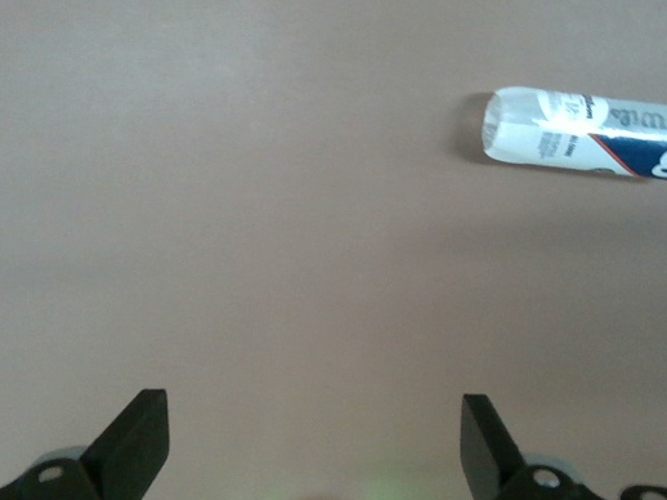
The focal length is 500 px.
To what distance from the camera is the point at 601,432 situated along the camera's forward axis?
2.109 ft

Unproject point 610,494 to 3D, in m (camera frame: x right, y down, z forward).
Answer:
(0.375, 0.330, 0.670)

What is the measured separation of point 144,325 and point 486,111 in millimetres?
475

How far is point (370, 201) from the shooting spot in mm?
569

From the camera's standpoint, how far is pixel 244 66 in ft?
1.747

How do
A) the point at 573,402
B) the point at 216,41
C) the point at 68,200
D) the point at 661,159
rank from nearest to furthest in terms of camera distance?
the point at 661,159 → the point at 216,41 → the point at 68,200 → the point at 573,402

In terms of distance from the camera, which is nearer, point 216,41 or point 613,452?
point 216,41

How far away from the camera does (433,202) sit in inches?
22.28

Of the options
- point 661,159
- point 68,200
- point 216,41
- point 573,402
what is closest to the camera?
point 661,159

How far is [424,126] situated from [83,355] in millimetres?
510

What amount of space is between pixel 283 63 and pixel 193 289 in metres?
0.286

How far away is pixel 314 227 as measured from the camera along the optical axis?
58.1cm

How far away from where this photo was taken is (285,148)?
556 millimetres

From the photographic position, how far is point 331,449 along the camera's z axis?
67.1 cm

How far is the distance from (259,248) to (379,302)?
157mm

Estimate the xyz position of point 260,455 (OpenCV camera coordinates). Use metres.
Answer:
(-0.097, 0.275, 0.679)

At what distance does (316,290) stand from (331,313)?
0.116ft

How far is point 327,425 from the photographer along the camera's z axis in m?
0.661

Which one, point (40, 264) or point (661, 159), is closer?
point (661, 159)

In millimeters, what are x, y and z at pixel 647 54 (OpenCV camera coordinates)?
(331, -206, 507)

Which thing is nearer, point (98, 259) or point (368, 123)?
point (368, 123)

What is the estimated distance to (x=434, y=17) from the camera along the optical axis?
507 mm

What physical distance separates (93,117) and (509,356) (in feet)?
1.853
